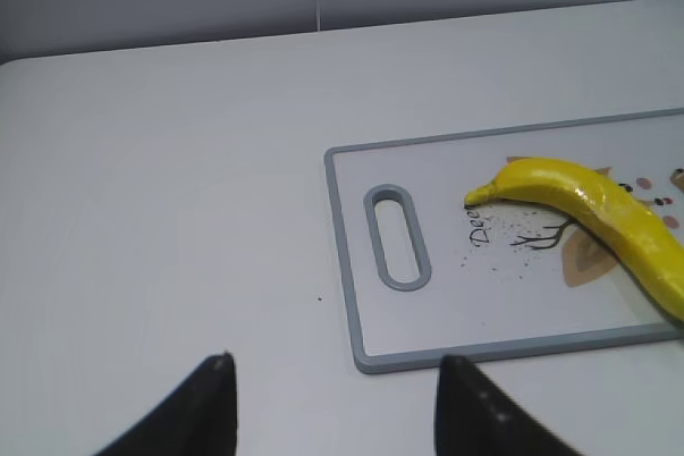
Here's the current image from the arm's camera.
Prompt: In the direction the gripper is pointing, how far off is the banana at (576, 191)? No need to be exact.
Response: Roughly 31 centimeters.

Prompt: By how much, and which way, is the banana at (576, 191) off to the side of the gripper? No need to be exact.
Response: Close to 18 centimeters right.

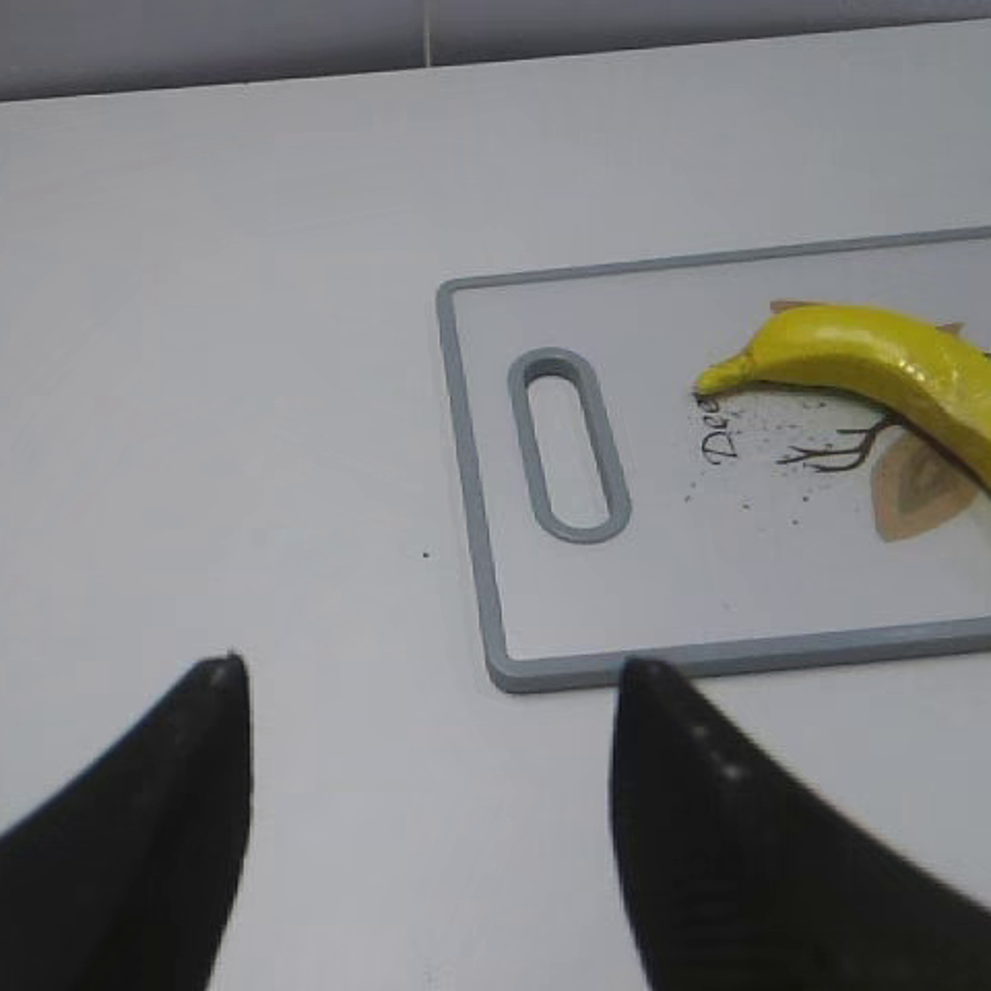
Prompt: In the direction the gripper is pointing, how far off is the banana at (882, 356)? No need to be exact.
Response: Roughly 31 centimeters.

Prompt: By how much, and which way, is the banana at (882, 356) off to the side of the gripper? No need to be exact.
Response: Close to 19 centimeters right.

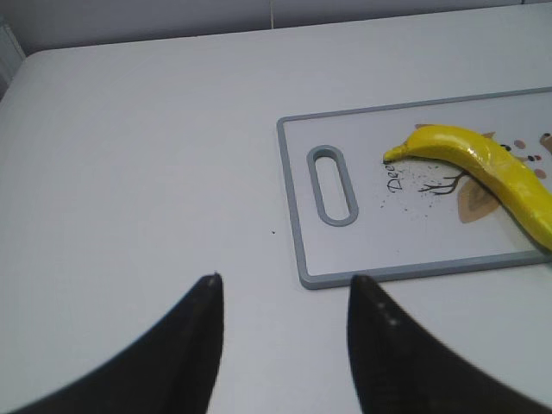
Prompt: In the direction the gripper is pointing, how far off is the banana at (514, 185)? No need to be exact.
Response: Roughly 27 centimeters.

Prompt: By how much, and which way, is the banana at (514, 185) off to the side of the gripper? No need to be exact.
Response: Close to 21 centimeters right.

